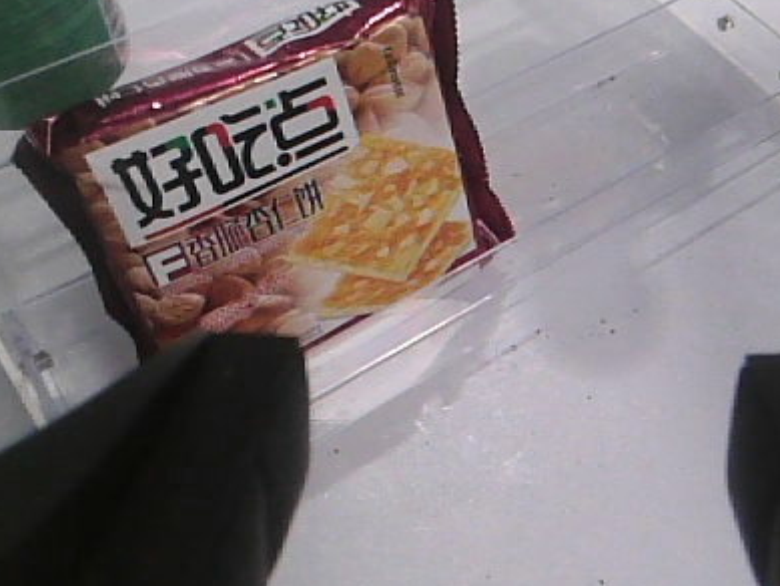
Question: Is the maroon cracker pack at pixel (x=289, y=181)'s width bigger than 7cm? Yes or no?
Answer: yes

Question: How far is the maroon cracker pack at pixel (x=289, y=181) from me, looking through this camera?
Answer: ~327mm

